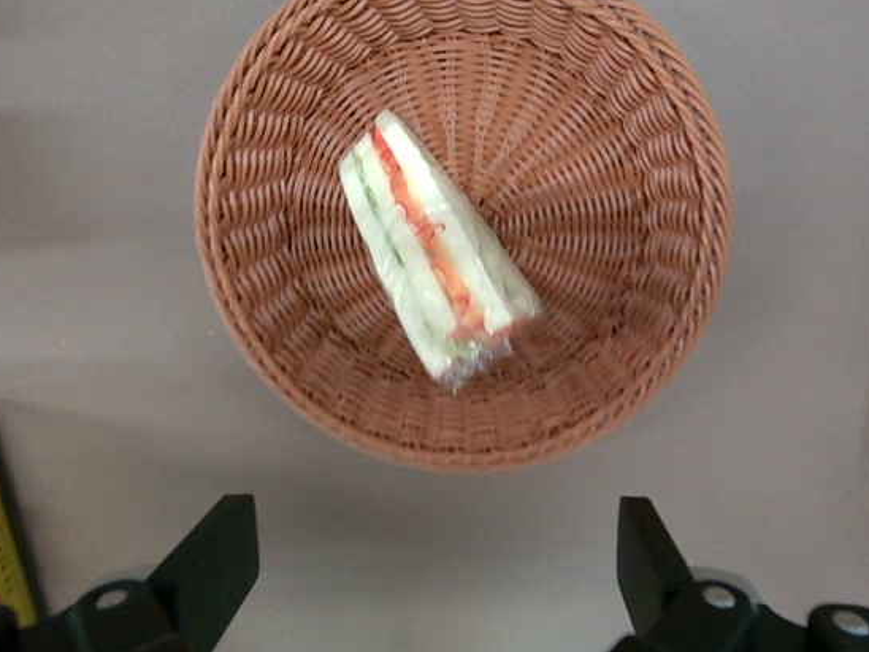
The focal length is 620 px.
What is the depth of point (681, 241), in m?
0.350
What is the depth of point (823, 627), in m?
0.094
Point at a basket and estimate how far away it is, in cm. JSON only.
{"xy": [611, 159], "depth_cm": 36.2}
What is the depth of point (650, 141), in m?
0.347
